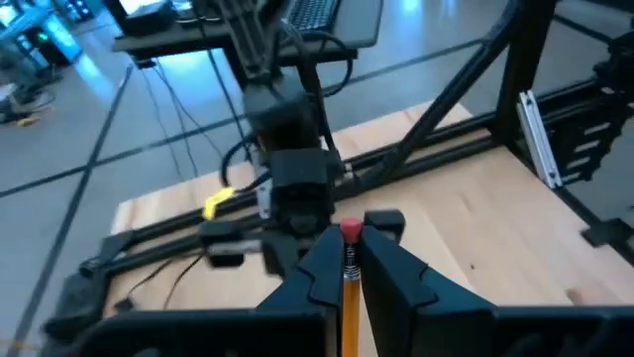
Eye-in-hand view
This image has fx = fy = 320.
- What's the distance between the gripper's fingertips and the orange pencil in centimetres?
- about 1 centimeter
